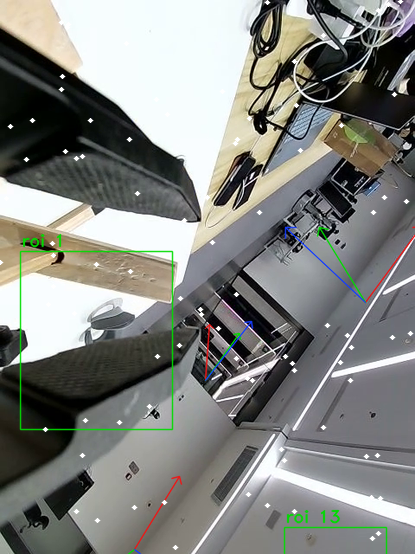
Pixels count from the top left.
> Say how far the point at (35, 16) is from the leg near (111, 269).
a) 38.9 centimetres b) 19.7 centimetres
b
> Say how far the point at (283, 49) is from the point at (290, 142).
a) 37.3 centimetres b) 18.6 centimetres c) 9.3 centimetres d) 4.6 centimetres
a
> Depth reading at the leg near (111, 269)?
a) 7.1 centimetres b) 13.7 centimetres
b
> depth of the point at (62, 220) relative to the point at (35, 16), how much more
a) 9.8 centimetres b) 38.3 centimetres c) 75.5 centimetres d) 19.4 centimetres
d
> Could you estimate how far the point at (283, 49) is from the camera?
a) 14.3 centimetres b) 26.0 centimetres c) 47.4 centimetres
c
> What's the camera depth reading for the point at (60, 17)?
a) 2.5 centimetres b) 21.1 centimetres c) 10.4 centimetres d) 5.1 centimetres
b
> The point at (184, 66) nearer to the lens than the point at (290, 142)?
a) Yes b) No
a
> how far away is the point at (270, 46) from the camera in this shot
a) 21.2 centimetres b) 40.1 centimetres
b
